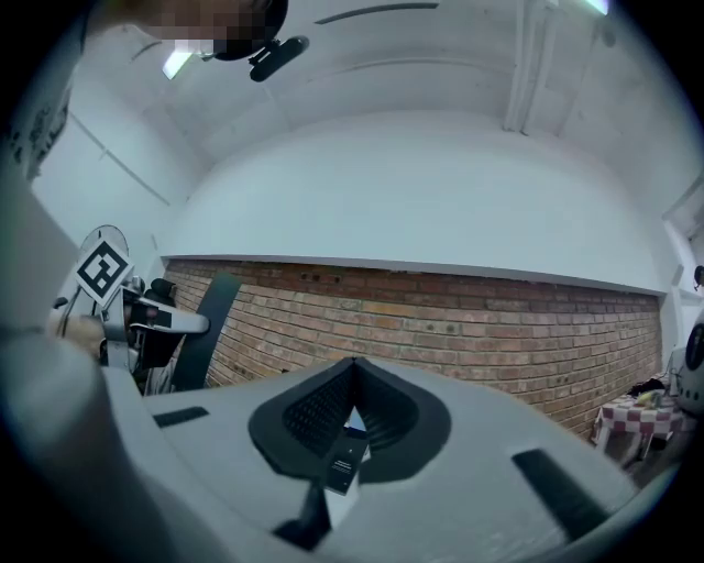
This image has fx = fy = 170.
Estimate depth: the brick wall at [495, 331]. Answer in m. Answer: The camera is 0.558 m from the brick wall at [495, 331].
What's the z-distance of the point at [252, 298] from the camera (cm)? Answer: 92.4 cm from the camera.
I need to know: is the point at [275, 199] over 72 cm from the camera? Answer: Yep.
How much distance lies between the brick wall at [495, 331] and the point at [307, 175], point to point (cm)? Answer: approx 139.2 cm
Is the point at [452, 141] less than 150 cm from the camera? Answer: Yep.
